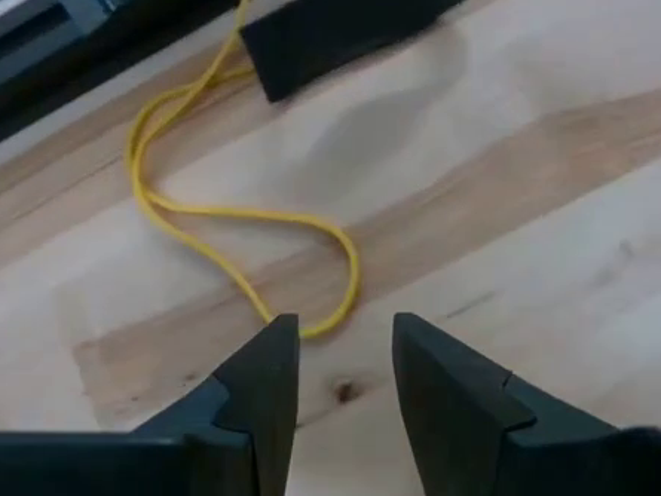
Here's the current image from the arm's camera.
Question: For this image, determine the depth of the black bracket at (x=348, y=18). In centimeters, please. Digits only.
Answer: 13.3

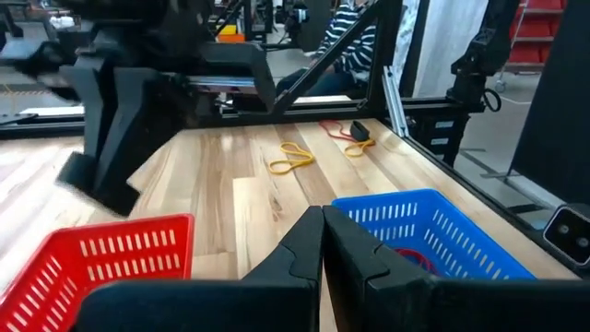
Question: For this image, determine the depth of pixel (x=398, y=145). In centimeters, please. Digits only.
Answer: 53.6

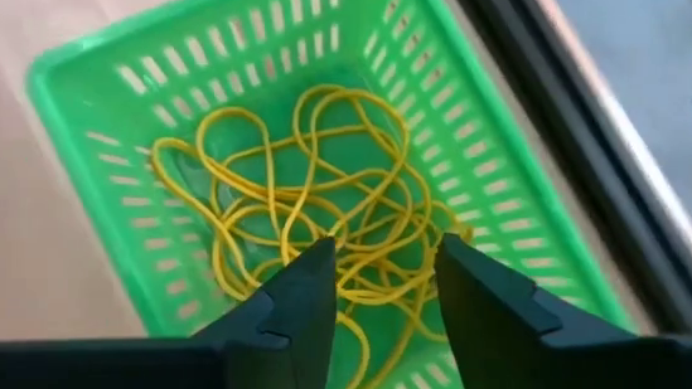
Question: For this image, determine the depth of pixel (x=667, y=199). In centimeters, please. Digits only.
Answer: 17.8

